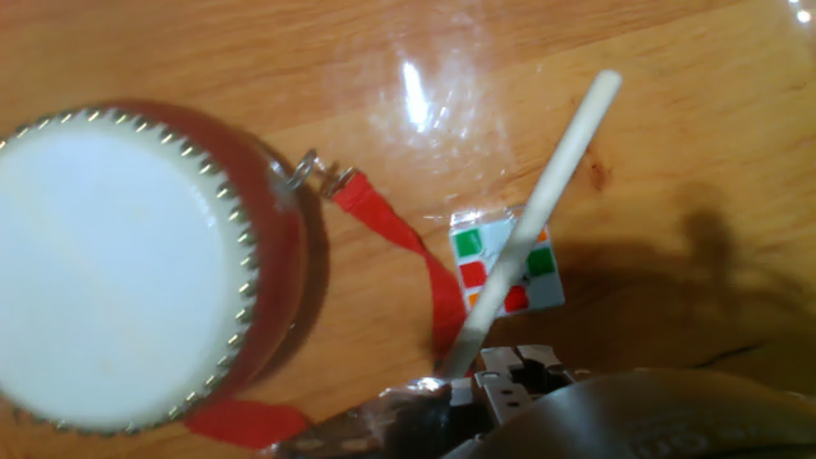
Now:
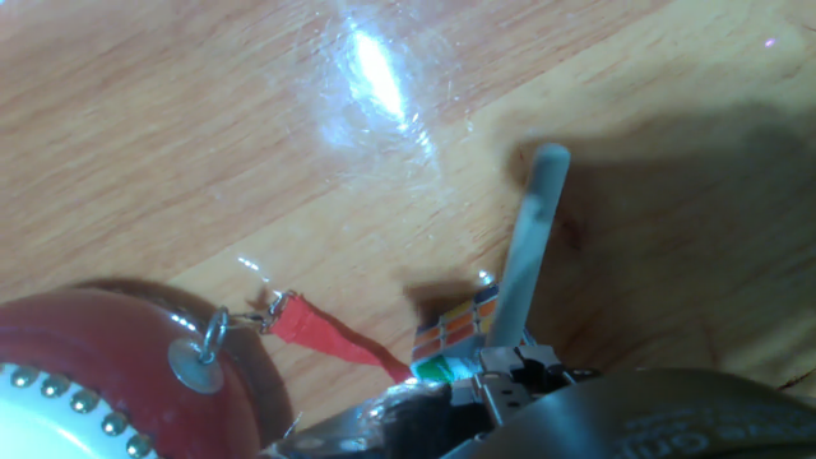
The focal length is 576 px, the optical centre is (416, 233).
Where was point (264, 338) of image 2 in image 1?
[325, 204]
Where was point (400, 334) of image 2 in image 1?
[437, 228]
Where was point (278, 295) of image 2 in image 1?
[347, 169]
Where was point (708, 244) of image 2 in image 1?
[705, 210]
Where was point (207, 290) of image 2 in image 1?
[290, 151]
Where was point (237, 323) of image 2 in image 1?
[309, 182]
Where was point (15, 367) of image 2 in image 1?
[163, 129]
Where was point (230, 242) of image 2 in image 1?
[320, 117]
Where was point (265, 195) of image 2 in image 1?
[360, 84]
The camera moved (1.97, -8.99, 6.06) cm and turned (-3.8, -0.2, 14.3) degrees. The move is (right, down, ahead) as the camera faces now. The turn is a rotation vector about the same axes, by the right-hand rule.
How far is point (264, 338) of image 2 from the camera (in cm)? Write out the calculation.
In image 1: (325, 204)
Lens distortion: small
Corrected for the turn = (325, 204) rotated by (3.8, 0.2, -14.3) degrees = (318, 189)
Shift in y = 189 − 338 = -149 px
Pixels from centre = 189 − 233 = -44 px
Depth = (focal length × move down − pixels from centre × move ahead) / shift = (576 × (-8.99) − (-44) × 6.06) / (-149) = (-5178.24 − (-266.64)) / (-149) = -4911.6 / (-149) = 33.0 cm
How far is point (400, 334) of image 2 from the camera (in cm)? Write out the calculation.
In image 1: (437, 228)
Lens distortion: small
Corrected for the turn = (437, 228) rotated by (3.8, 0.2, -14.3) degrees = (432, 185)
Shift in y = 185 − 334 = -149 px
Pixels from centre = 185 − 233 = -48 px
Depth = (focal length × move down − pixels from centre × move ahead) / shift = (576 × (-8.99) − (-48) × 6.06) / (-149) = (-5178.24 − (-290.88)) / (-149) = -4887.36 / (-149) = 32.8 cm
